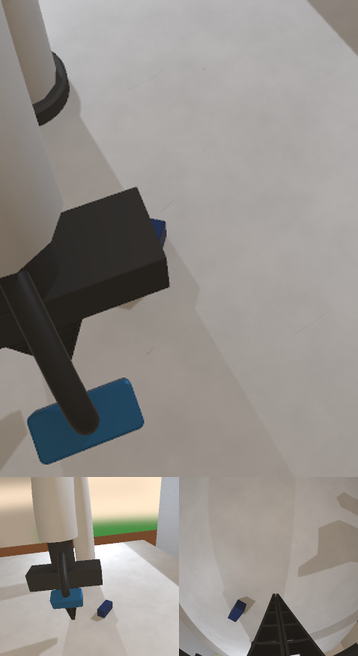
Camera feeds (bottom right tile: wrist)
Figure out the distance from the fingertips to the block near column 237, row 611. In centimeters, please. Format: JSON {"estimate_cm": 9.4}
